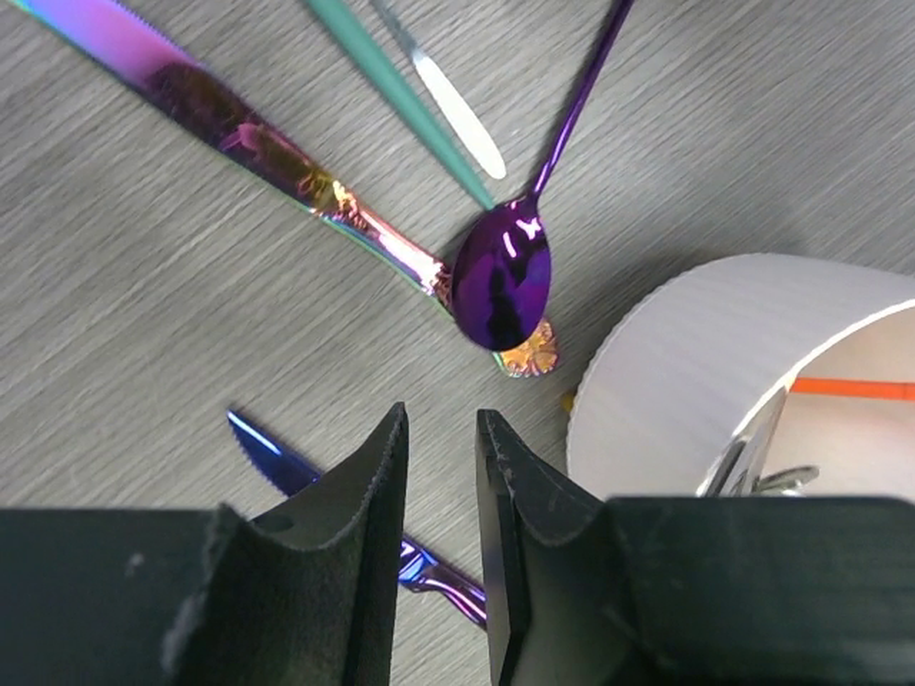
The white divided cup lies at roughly 165 mm from the camera.
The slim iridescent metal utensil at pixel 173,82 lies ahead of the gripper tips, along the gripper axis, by 87 mm.
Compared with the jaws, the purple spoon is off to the right.
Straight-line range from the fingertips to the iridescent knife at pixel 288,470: 97 mm.
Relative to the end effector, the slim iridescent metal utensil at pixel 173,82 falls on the left.
